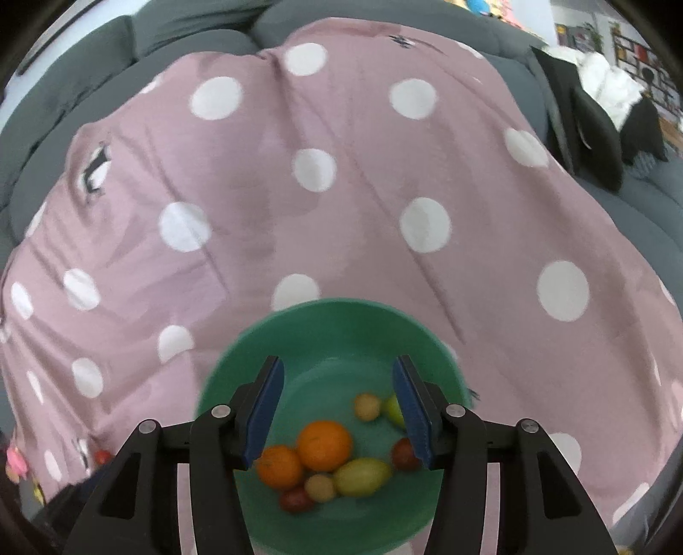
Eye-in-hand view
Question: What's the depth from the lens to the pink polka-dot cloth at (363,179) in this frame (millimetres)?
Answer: Around 337 millimetres.

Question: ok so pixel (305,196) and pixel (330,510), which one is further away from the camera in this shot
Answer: Pixel (305,196) lies farther out.

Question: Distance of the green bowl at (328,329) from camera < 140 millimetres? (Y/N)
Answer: N

